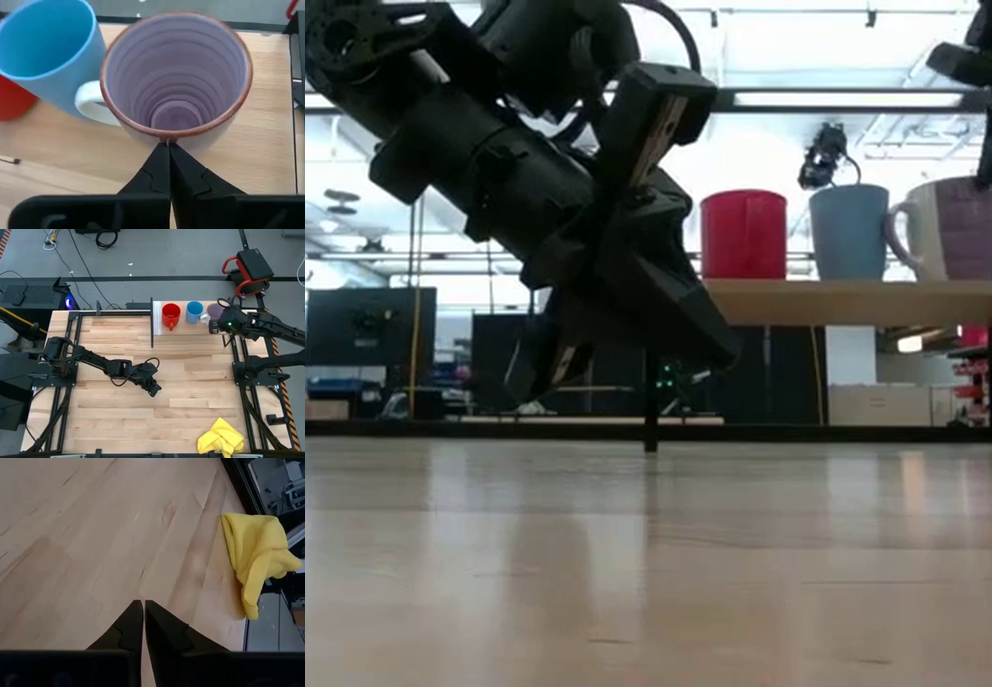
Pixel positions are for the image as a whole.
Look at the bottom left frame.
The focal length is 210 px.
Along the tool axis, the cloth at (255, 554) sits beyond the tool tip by 22.2 cm.
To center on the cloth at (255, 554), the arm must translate right.
